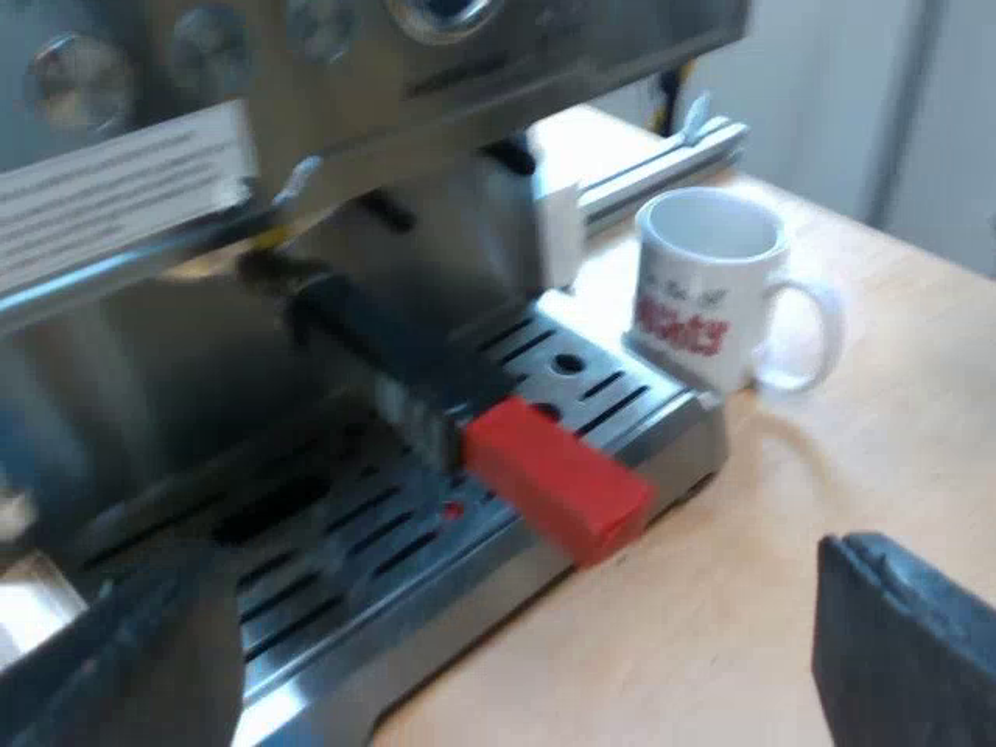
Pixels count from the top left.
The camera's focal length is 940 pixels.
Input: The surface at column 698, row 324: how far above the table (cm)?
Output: Its height is 5.2 cm.
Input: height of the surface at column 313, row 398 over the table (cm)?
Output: Its height is 6.3 cm.
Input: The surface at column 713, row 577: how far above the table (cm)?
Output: Its height is 0.0 cm.
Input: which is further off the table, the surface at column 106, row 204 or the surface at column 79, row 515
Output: The surface at column 106, row 204 is higher.
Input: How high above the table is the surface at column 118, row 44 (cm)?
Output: Its height is 27.7 cm.
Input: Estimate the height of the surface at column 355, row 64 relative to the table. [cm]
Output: Its height is 25.9 cm.
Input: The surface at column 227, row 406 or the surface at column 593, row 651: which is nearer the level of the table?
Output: It's the surface at column 593, row 651.
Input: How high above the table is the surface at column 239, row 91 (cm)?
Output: It's 26.1 cm up.
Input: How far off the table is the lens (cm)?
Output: It's 34.8 cm up.
